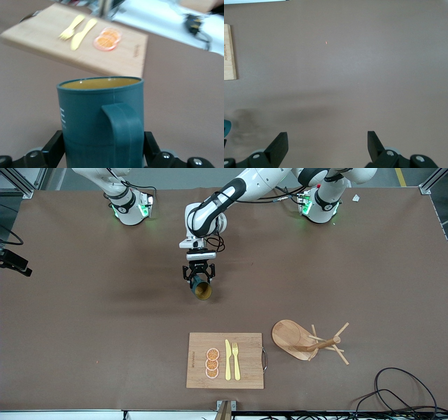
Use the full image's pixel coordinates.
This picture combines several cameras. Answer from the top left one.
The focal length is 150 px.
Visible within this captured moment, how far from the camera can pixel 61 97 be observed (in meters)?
0.12

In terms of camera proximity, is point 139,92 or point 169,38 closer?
point 139,92

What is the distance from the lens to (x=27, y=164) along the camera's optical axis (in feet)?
0.33

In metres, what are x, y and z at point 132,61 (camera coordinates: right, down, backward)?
(0.050, -0.055, -0.380)

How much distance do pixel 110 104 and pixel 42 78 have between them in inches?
9.29

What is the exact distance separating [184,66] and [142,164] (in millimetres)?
410

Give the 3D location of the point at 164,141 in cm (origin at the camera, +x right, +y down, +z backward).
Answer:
(8.9, 9.8, -25.9)

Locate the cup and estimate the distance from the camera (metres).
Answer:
[101,122], 0.106 metres

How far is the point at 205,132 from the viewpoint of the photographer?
0.961 ft

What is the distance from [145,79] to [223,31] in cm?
73.9

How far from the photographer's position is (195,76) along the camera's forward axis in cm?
42.9

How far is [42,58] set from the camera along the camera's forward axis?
339 mm

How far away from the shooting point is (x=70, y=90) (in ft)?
0.35

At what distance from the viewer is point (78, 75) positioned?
326mm

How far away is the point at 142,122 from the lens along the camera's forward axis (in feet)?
0.53

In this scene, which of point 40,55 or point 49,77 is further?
point 40,55

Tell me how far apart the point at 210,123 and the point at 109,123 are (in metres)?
0.29

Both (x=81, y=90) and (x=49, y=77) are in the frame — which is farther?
(x=49, y=77)
